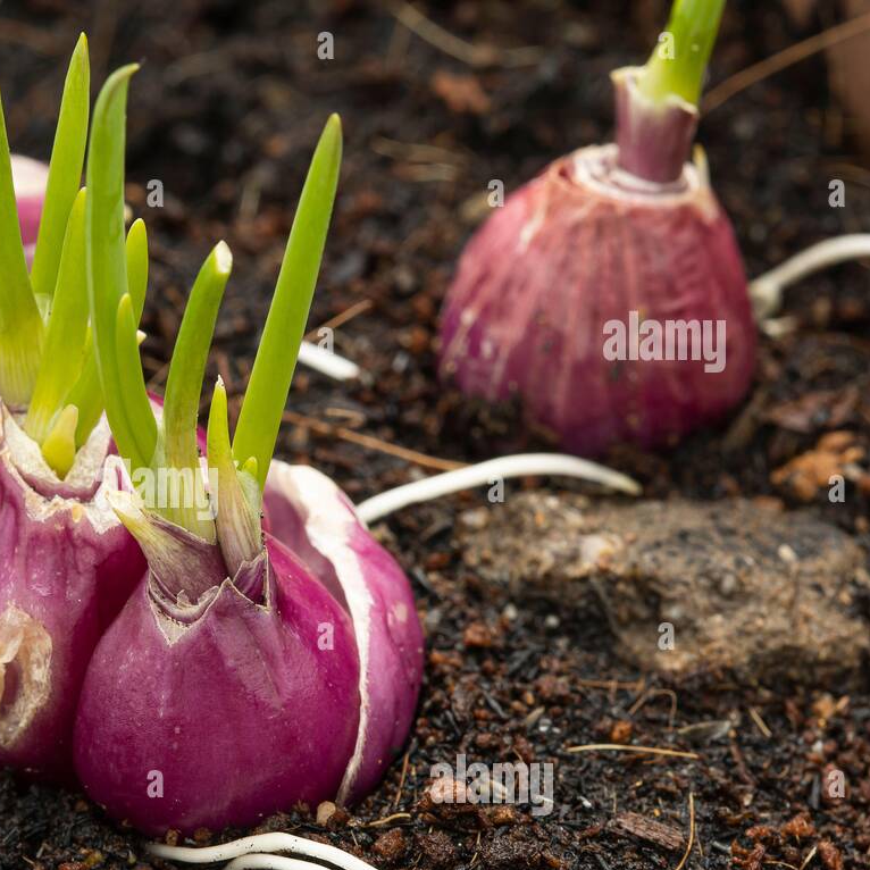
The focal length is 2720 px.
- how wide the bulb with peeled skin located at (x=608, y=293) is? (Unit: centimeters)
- 3.7 cm.
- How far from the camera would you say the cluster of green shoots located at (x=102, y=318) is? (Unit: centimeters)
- 26.1 cm.
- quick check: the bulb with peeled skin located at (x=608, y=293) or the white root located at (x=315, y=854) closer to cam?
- The white root.
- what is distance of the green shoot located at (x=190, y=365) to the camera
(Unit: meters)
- 0.264 m.
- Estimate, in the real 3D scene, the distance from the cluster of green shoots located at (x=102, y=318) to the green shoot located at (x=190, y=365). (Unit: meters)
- 0.010 m.
